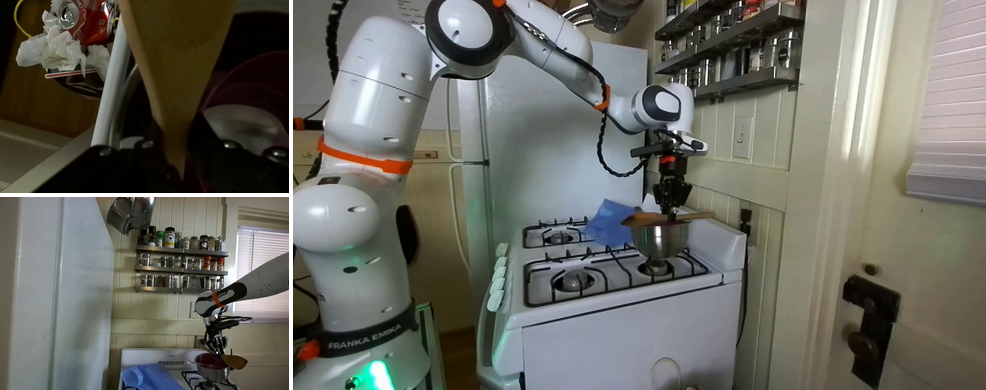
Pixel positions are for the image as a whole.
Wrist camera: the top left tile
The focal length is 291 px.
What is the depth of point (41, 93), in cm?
129.7
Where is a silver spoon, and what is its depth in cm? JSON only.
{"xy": [247, 124], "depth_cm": 19.7}
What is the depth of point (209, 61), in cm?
14.0
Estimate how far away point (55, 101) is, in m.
1.290
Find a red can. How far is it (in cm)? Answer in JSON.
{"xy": [93, 18], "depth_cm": 57.2}
